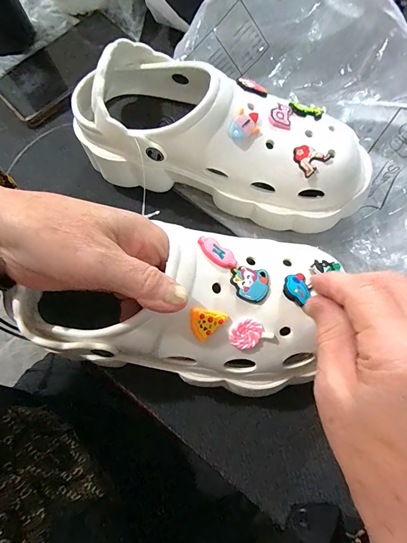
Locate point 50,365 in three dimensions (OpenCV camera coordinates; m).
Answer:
(-0.239, 0.148, 0.512)

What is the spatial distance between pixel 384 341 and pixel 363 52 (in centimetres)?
36.0

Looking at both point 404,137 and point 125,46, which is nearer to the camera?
point 125,46

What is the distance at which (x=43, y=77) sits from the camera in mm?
381

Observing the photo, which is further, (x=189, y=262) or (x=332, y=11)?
(x=332, y=11)

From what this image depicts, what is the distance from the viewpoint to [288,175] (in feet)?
0.850

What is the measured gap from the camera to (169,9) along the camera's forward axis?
15.11 inches

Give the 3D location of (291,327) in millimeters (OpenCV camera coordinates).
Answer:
(60, 38, 221)

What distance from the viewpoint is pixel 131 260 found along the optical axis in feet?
0.590

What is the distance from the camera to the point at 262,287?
0.219 m

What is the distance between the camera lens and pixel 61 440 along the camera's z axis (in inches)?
12.03

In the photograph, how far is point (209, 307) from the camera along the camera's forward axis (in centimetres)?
21.2

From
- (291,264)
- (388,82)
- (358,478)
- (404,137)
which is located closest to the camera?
(358,478)

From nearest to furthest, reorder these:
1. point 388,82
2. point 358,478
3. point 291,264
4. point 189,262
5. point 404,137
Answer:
1. point 358,478
2. point 189,262
3. point 291,264
4. point 404,137
5. point 388,82

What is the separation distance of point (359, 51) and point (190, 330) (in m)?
0.363

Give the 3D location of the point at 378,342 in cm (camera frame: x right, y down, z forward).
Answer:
(7.7, 3.1, 14.4)

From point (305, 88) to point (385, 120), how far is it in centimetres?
9.3

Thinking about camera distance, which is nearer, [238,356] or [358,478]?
[358,478]

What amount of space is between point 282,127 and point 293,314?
0.490 ft

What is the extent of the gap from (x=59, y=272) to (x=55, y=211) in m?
0.032

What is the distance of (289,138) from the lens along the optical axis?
0.259 metres

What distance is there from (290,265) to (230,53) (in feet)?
0.848

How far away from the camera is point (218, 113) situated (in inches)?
9.51
